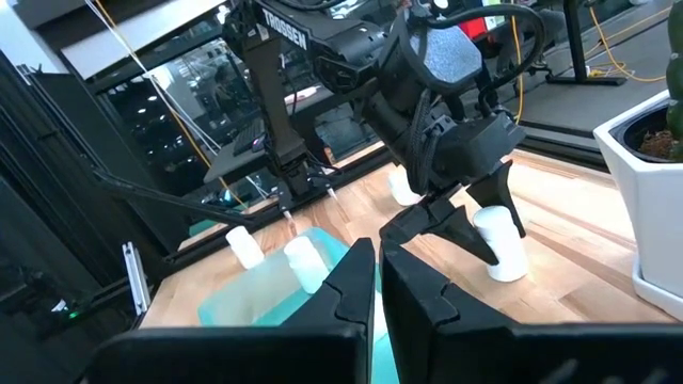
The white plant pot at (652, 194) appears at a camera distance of 21 centimetres.
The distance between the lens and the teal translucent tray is 48 centimetres.
